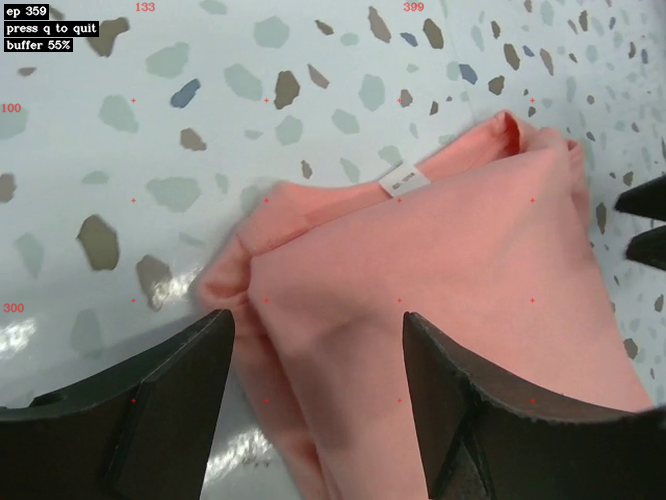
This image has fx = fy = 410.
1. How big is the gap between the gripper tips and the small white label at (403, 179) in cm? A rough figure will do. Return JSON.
{"estimate_cm": 10}
